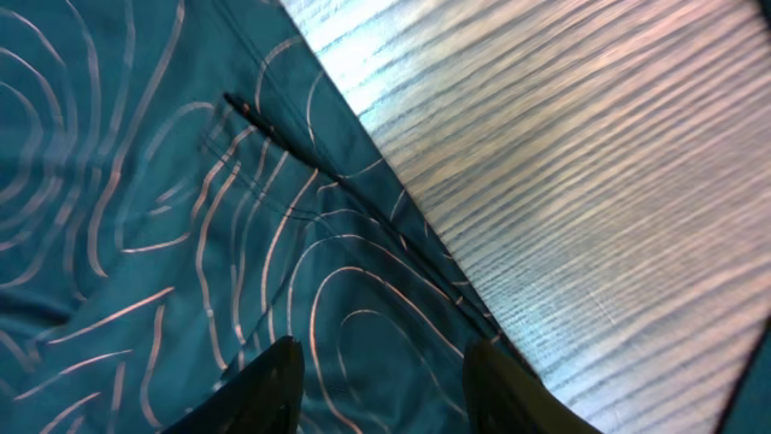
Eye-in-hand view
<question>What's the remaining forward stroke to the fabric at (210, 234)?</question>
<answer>70 mm.</answer>
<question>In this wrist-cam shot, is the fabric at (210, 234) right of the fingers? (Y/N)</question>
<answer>N.</answer>
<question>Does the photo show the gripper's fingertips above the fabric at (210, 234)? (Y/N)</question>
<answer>N.</answer>
